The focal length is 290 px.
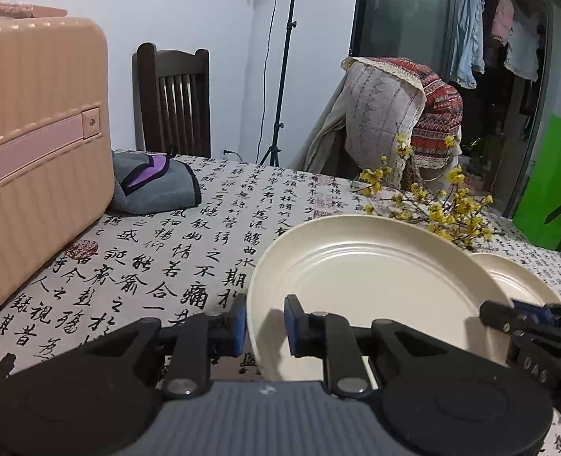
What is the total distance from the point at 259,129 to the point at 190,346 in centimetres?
174.1

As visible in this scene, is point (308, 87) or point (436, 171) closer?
point (436, 171)

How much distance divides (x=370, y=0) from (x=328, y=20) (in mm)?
382

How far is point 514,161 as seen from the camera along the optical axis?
284.3 cm

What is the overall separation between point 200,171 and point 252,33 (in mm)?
1422

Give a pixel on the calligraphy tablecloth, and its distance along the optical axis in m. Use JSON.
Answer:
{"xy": [162, 250], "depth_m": 0.297}

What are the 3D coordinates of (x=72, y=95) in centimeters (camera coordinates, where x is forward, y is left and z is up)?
(20.9, 20.1, 13.0)

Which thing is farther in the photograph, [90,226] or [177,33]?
[177,33]

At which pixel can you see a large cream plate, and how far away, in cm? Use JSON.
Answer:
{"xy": [369, 274], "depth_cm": 21.8}

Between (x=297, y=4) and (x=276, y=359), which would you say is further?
(x=297, y=4)

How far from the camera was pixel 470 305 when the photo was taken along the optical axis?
0.640 feet

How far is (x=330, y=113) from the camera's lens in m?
1.068

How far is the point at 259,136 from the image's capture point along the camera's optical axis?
171.4cm

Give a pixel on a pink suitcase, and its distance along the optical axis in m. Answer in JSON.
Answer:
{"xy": [25, 164], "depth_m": 0.175}

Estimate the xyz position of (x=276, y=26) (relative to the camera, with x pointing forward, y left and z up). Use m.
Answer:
(1.346, 0.009, 1.117)

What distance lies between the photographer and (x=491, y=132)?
3.078 meters

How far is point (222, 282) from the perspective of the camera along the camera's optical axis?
0.893ft

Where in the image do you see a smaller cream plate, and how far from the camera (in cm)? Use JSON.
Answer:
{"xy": [514, 278], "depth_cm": 31.7}

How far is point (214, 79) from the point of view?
1.133 m

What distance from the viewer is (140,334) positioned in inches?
3.13

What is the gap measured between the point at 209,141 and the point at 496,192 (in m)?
3.872
